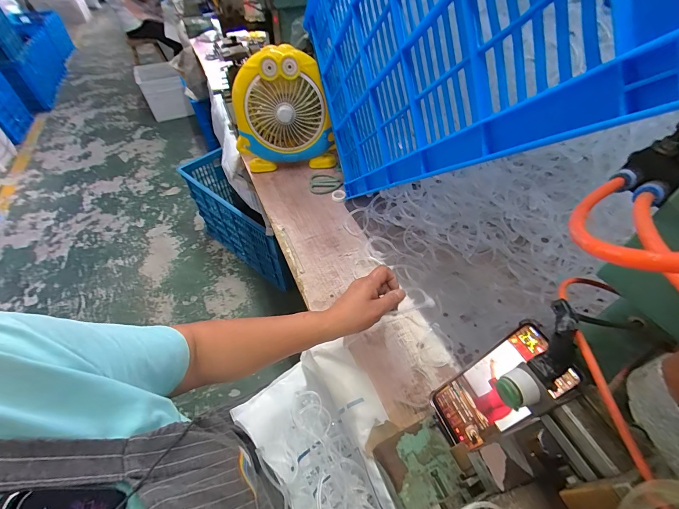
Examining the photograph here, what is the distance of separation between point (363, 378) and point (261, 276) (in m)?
1.178

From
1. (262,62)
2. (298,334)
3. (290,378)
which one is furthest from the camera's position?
(262,62)

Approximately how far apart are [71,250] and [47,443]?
1978mm

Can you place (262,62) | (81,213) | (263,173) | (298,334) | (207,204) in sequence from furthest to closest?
(81,213)
(207,204)
(263,173)
(262,62)
(298,334)

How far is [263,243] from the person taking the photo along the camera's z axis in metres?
1.297

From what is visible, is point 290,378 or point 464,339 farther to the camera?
point 290,378

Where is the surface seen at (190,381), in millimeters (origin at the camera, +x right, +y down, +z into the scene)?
(-184, 157, 381)

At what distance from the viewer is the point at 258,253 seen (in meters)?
1.432

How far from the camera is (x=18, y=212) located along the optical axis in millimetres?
1882

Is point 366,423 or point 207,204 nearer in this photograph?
point 366,423

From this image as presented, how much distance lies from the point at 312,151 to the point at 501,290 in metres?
0.576

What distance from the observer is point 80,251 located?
1.665m

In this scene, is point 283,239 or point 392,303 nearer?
point 392,303

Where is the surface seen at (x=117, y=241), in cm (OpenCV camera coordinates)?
(-122.6, -6.9, 169.9)

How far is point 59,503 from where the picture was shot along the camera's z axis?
16.6cm

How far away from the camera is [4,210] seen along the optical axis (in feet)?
6.210

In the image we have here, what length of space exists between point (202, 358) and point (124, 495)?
0.191m

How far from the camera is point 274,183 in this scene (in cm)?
83.6

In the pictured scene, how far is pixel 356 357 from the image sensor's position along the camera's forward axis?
0.491 m

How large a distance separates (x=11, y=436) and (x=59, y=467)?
1.22 inches

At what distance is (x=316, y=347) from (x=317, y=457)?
18.2 centimetres

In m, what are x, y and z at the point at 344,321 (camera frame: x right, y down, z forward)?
(0.006, 0.086, 0.397)

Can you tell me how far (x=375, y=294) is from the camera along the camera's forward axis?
414mm
